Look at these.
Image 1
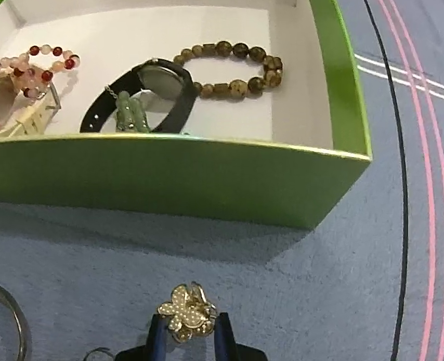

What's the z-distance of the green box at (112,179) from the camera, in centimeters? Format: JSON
{"result_cm": 13.0}
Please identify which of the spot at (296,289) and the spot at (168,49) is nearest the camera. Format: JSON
{"result": "spot at (296,289)"}
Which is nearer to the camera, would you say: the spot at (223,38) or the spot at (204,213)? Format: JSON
{"result": "spot at (204,213)"}
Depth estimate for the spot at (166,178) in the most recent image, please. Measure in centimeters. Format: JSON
{"result_cm": 12.5}
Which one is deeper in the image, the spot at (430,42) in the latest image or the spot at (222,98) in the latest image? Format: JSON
{"result": "spot at (430,42) in the latest image"}
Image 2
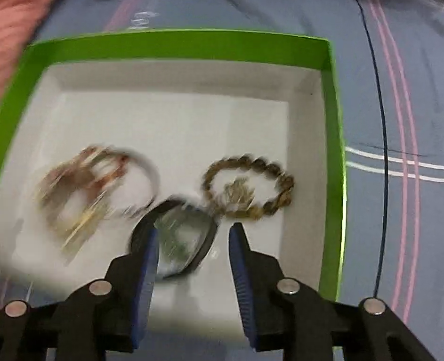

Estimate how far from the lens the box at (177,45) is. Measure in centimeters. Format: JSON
{"result_cm": 21.5}
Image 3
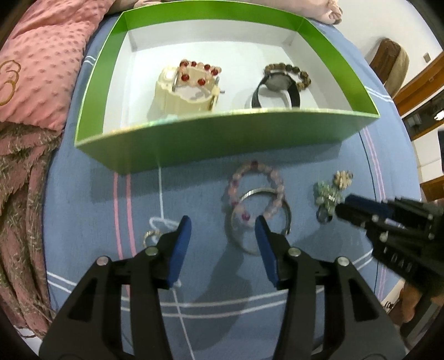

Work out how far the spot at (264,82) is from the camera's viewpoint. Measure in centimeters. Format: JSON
{"result_cm": 16.7}
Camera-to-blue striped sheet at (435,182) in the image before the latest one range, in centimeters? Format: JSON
{"result_cm": 22.0}
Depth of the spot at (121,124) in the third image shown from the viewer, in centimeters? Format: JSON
{"result_cm": 14.8}
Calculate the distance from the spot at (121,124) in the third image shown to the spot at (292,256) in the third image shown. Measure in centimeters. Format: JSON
{"result_cm": 18.3}
